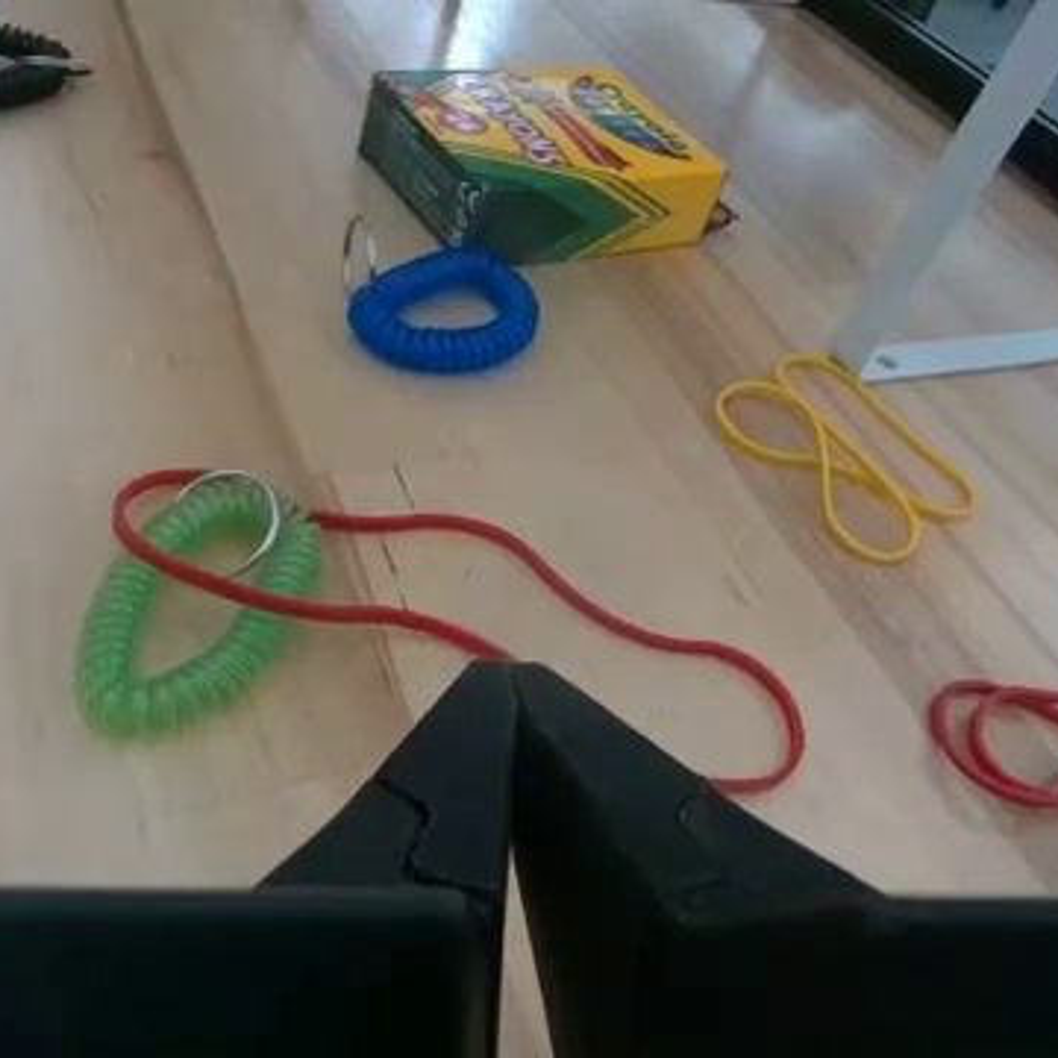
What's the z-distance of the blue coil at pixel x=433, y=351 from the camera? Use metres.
0.246 m

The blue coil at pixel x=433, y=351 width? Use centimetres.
5.3 cm

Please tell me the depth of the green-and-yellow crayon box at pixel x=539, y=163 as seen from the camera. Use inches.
11.0 in

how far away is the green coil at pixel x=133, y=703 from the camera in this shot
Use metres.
0.168 m

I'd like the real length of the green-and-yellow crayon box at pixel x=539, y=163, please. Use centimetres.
11.1 cm

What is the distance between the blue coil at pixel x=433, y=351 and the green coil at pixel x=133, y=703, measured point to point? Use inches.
4.8 in

